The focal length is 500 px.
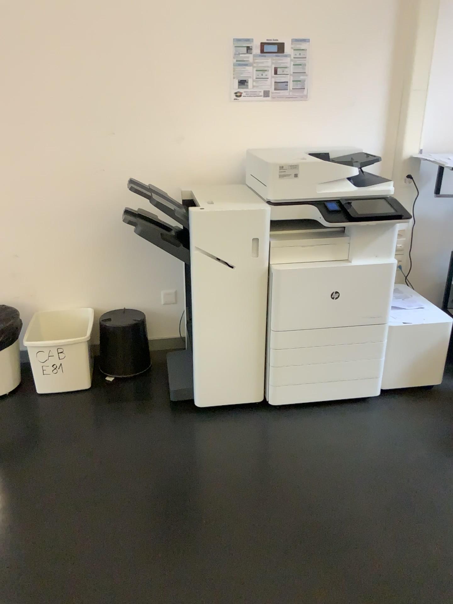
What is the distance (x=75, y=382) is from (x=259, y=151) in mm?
1505

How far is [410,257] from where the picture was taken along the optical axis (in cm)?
325

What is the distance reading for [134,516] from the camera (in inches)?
72.9

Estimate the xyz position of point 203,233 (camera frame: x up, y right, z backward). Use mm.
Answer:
(262, -96, -2129)

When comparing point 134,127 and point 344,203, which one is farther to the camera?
point 134,127

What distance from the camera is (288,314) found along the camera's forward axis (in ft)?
7.49

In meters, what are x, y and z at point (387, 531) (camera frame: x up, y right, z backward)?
(-0.84, 0.58, -1.80)

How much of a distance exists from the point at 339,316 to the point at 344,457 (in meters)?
0.63

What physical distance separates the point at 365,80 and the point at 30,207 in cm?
192

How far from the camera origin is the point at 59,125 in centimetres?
251

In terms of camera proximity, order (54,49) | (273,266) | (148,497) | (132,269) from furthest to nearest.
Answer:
(132,269) > (54,49) > (273,266) > (148,497)

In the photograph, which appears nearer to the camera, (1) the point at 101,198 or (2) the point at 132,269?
(1) the point at 101,198

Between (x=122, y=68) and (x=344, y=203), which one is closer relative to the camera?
(x=344, y=203)

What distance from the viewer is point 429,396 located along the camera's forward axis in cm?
257

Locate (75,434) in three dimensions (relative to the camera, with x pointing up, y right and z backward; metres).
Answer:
(-0.64, -0.69, -2.31)

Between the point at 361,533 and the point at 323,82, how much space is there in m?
2.17

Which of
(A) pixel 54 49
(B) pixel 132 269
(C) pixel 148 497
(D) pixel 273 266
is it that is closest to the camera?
(C) pixel 148 497

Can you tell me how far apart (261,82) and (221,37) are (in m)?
0.30

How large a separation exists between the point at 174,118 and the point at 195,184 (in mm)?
355

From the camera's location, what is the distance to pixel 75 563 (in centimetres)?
167

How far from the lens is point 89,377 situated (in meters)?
2.83

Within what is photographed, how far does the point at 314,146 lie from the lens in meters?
2.78

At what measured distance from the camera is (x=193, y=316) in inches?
88.9
